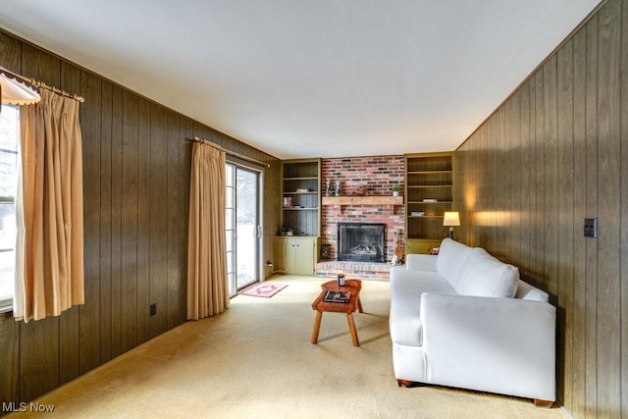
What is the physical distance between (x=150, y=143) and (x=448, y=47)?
9.02ft

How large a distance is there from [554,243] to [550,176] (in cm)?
47

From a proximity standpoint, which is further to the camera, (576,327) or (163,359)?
(163,359)

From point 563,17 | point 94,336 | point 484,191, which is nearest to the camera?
point 563,17

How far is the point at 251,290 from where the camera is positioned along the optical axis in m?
4.52

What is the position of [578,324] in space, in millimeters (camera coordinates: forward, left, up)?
(1671, -1580, -686)

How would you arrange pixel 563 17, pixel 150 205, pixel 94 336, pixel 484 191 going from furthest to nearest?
pixel 484 191
pixel 150 205
pixel 94 336
pixel 563 17

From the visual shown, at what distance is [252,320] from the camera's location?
3293mm

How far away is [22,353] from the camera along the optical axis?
1.82 metres

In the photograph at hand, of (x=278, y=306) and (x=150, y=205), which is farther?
(x=278, y=306)

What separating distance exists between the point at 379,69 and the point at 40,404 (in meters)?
3.34

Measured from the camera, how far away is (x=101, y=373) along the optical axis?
87.0 inches

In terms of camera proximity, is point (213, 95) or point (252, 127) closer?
point (213, 95)

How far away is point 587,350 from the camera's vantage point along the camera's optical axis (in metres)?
1.60

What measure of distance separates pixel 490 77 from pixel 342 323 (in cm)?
279

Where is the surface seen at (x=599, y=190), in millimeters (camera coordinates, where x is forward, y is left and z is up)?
(1514, -1543, 101)

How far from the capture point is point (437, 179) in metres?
5.42

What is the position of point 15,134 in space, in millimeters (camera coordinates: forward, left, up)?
(1896, 2027, 506)

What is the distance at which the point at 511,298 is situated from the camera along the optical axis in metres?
1.94

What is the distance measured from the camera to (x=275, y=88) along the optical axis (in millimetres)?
2506

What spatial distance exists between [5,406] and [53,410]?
26 cm

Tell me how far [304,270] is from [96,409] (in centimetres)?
399

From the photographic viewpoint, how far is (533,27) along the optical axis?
5.55 ft
